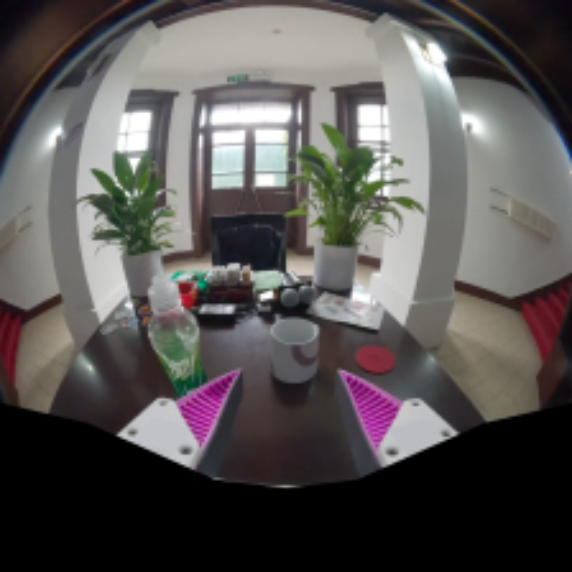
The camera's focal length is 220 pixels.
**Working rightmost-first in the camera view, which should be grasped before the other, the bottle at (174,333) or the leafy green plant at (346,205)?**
the leafy green plant

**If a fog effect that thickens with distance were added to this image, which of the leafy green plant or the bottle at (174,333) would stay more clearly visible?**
the bottle

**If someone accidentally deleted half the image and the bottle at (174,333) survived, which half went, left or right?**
right

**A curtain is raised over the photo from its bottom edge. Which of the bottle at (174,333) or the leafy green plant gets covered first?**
the bottle

